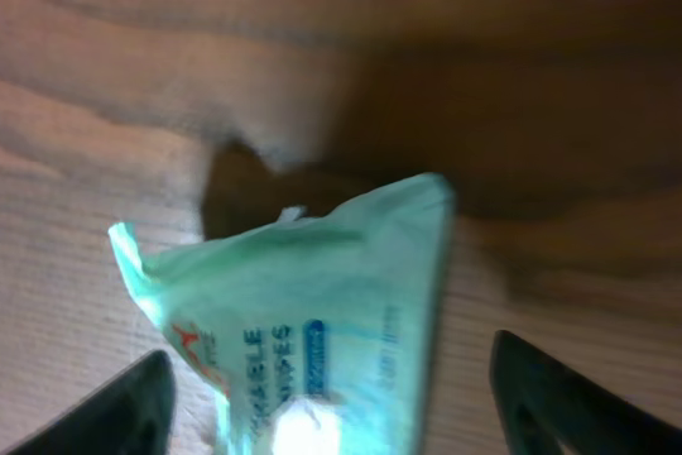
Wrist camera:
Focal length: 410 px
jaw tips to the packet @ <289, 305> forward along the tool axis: 0.4 in.
